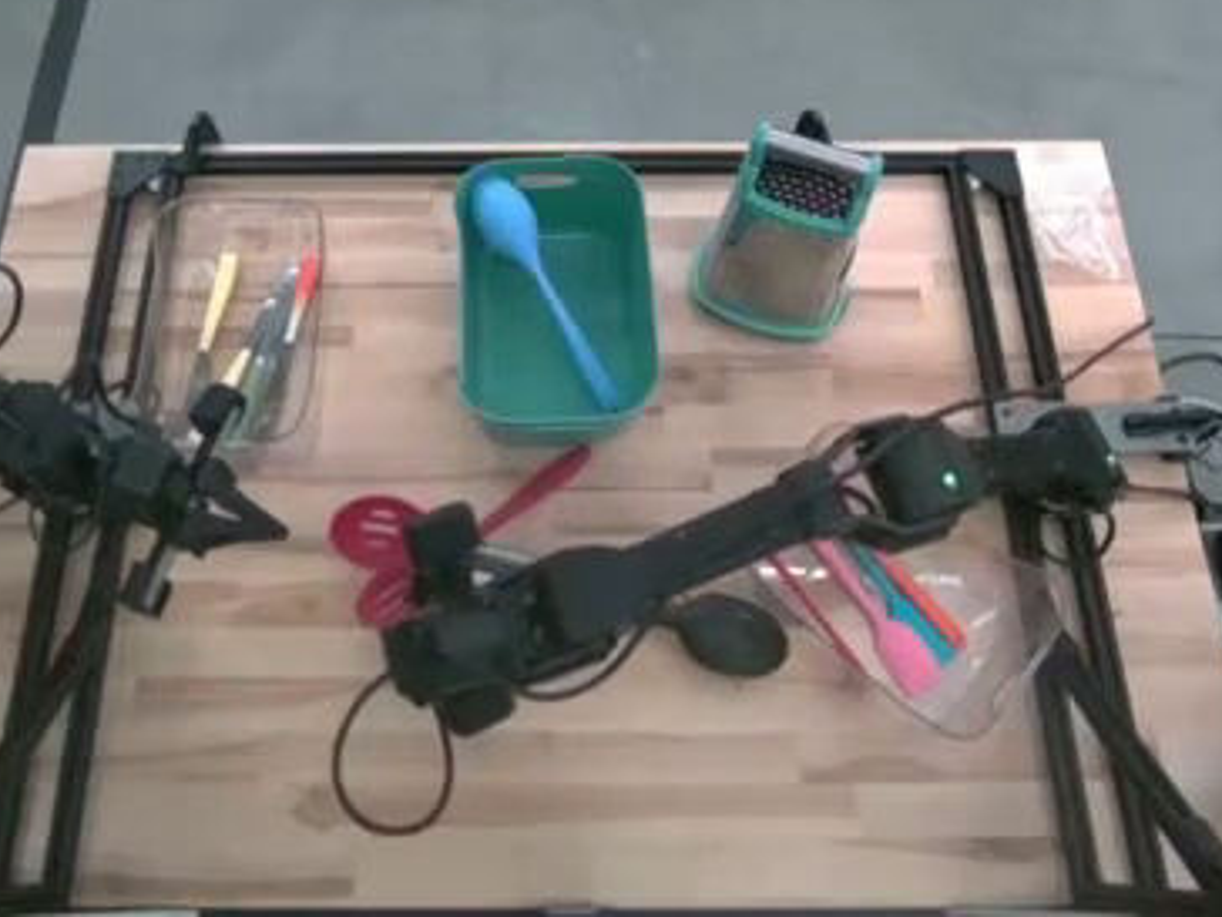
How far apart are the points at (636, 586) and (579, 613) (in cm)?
4.4
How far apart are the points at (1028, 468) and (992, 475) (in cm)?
6.1
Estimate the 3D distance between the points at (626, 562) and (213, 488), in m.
0.329
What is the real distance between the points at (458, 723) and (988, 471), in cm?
46.5
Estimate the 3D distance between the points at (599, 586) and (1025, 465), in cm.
35.5
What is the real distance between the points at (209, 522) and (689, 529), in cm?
37.2
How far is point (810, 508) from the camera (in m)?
0.706
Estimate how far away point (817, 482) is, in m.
0.711
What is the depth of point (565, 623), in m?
0.747
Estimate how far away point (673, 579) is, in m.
0.734
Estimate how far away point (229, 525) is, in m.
0.836
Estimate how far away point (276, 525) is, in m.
0.843
